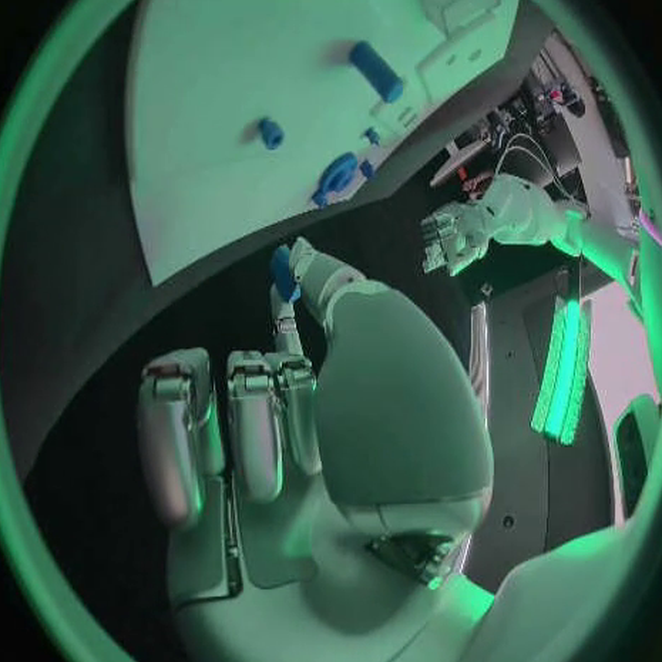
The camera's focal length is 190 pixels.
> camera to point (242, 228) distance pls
0.194 meters.
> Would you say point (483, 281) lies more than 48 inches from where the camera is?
Yes.
